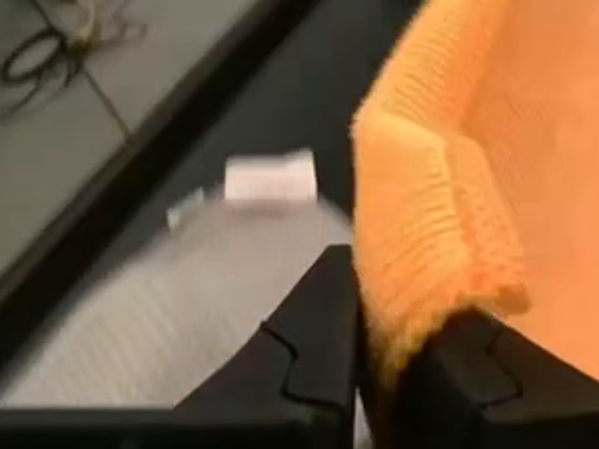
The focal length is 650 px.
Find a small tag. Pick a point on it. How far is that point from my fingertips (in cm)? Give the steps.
Where the fingertips would meet: pixel (364, 277), depth ~ 11.0 cm
Small tag: pixel (266, 180), depth ~ 36.2 cm
Ahead = object depth - fingertip depth = 36.2 - 11.0 = 25.2 cm
Right of the fingertips ~ -3.1 cm
Down from the fingertips ~ -1.0 cm
Distance = sqrt(ahead**2 + right**2 + down**2) = sqrt(25.2**2 + (-3.1)**2 + (-1.0)**2) = 25.4 cm
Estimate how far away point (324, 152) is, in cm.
37.7
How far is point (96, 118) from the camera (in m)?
2.09
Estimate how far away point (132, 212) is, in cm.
39.9
